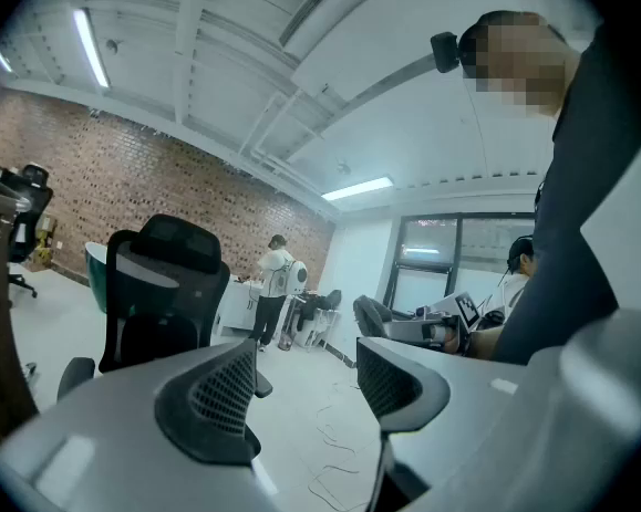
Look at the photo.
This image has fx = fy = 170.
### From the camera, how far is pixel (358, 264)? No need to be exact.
around 2.97 metres

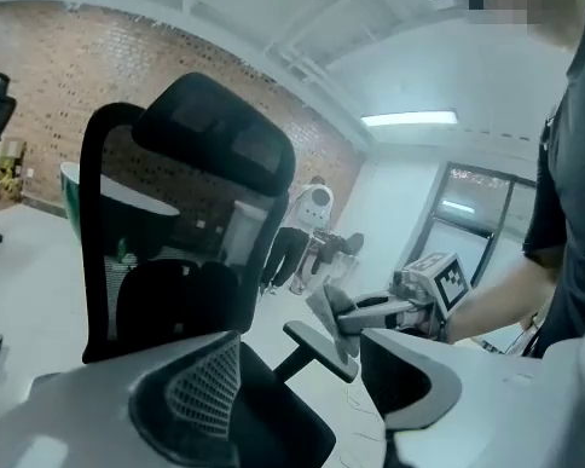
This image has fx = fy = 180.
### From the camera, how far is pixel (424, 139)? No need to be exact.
around 2.18 metres

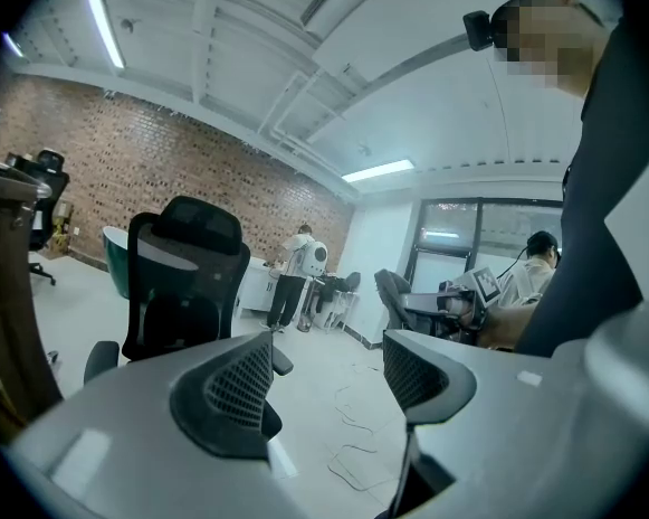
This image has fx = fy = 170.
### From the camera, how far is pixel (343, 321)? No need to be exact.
around 3.00 metres

